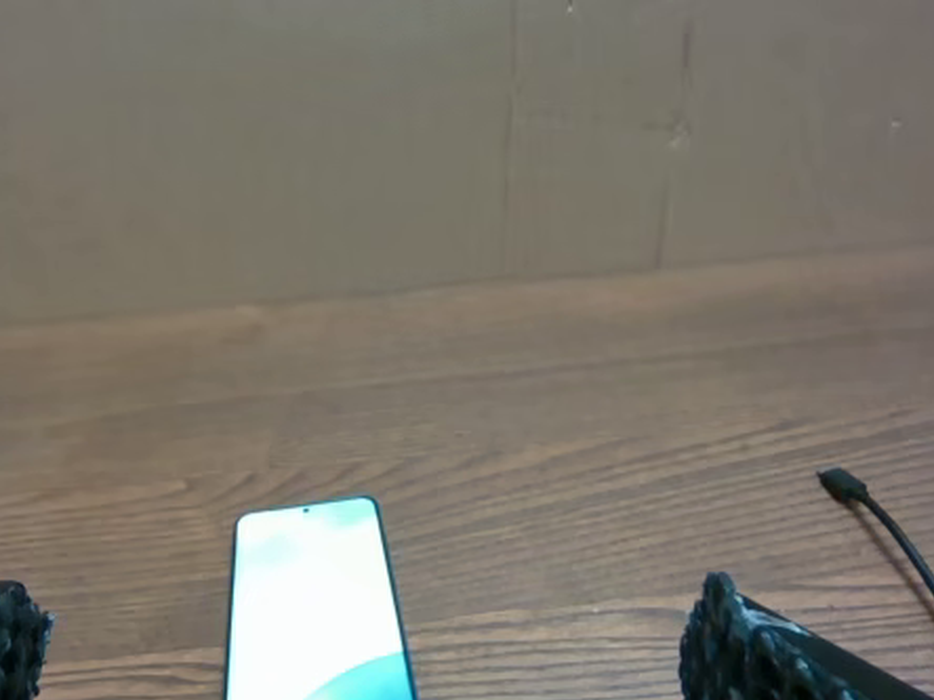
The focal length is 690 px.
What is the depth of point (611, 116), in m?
0.573
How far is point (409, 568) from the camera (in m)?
0.332
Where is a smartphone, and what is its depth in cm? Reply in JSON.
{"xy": [320, 694], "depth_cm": 26.6}
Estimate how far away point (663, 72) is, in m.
0.559
